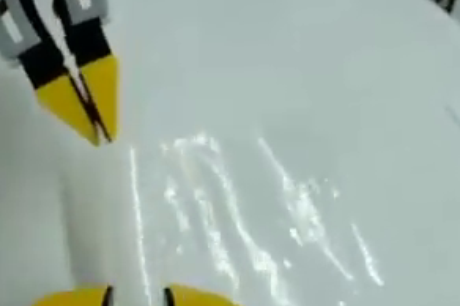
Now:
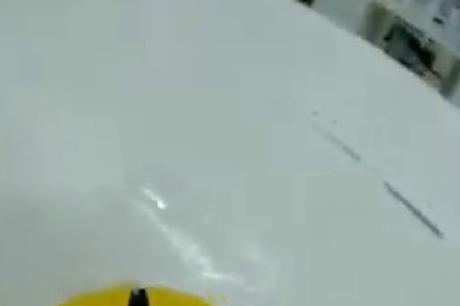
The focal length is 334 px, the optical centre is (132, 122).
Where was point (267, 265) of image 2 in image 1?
[270, 226]
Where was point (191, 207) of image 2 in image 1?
[209, 173]
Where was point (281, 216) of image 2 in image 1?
[284, 190]
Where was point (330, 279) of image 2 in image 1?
[325, 247]
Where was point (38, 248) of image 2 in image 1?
[73, 191]
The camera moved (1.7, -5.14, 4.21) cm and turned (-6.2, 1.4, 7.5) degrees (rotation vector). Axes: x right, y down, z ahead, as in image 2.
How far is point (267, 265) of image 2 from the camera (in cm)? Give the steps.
Match in image 1: (270, 226)
Lens distortion: too large to triangulate
Depth ≈ 18.2 cm
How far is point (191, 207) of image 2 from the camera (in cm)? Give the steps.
Match in image 1: (209, 173)
Lens distortion: small
With the camera's turn undone = (209, 173) rotated by (6.2, -1.4, -7.5) degrees = (203, 127)
Parallax in y = 127 − 207 = -80 px
Pixels from centre = 127 − 122 = 5 px
Depth = (focal length × move down − pixels from centre × move ahead) ÷ parallax = (334 × (-5.14) − 5 × 4.21) ÷ (-80) = (-1716.76 − 21.05) ÷ (-80) = -1737.81 ÷ (-80) = 21.7 cm
